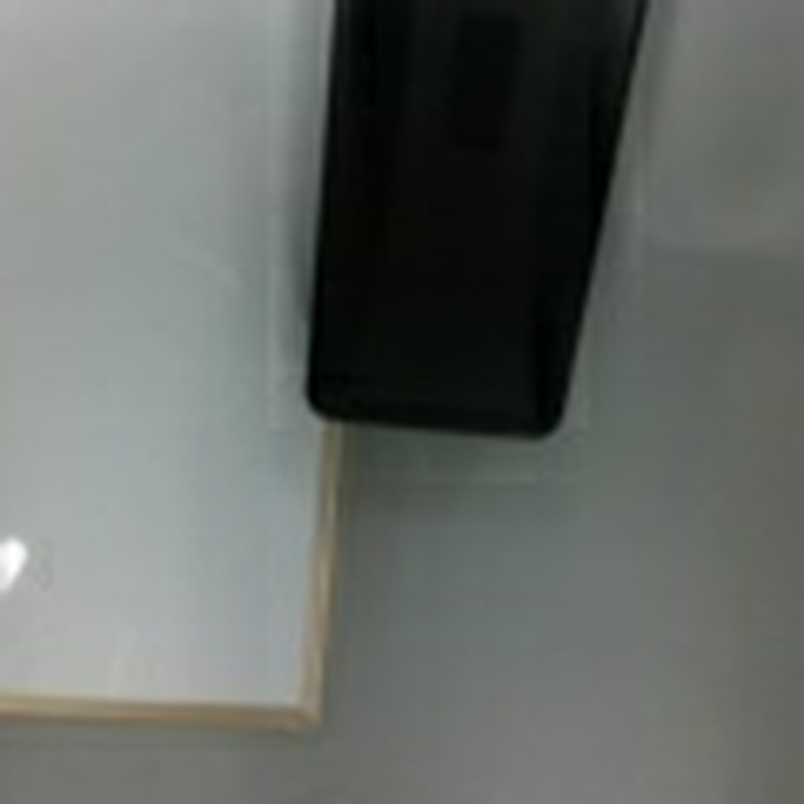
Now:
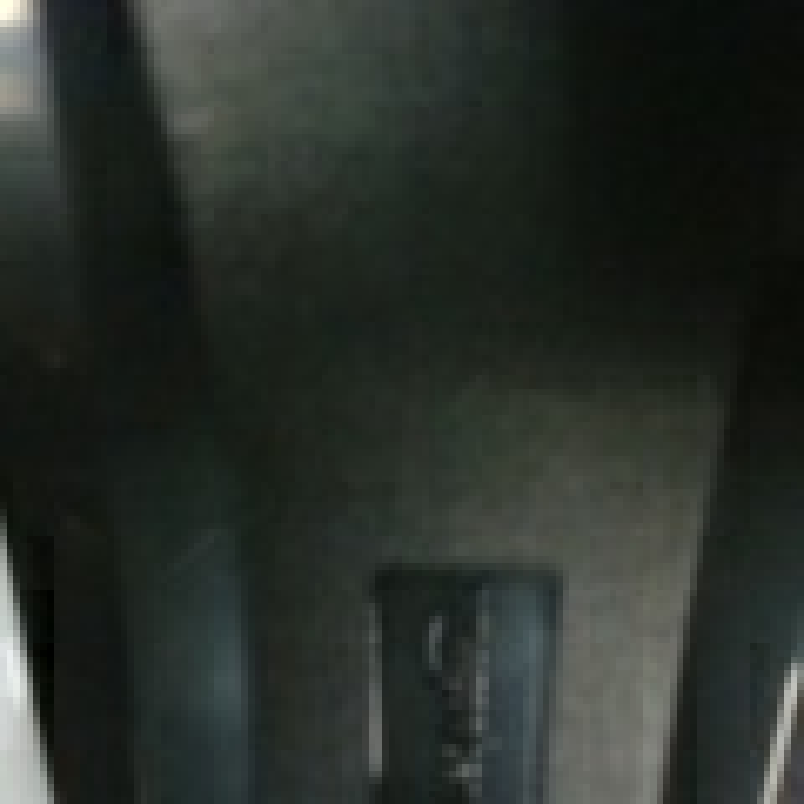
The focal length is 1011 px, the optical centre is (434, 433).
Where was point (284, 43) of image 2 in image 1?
out of view
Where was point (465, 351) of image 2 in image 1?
out of view
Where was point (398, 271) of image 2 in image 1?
out of view
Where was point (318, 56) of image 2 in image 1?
out of view
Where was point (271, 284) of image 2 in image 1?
out of view
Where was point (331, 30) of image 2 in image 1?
out of view
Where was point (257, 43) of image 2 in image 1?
out of view
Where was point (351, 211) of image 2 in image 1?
out of view
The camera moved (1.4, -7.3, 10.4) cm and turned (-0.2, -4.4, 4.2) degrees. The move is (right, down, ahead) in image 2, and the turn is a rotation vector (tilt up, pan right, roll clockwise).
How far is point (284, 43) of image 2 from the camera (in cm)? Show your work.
Same point in image 1: out of view, so can't triangulate
Estimated depth ≈ 4.4 cm
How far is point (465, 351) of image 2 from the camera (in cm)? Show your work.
Same point in image 1: out of view, so can't triangulate
Estimated depth ≈ 4.9 cm
